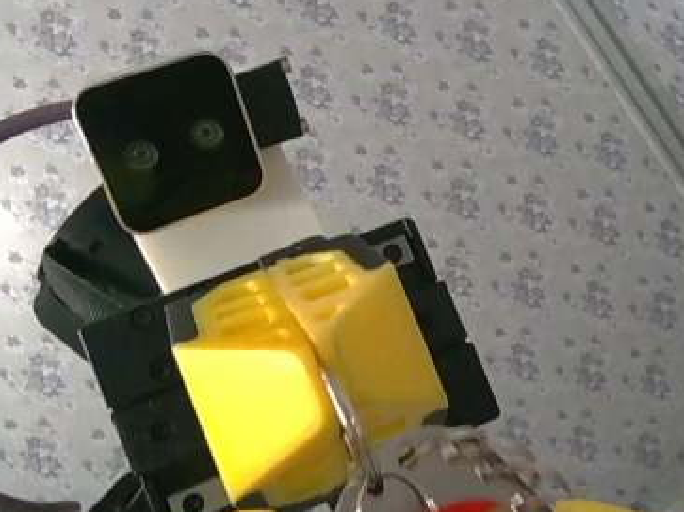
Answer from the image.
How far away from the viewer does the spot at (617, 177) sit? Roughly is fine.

83 centimeters

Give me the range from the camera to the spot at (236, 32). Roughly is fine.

78 centimeters

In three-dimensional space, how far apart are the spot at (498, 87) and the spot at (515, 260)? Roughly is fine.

20 centimeters

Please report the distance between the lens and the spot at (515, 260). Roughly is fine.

83 centimeters

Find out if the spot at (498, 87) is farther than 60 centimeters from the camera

yes

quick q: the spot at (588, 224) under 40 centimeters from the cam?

no

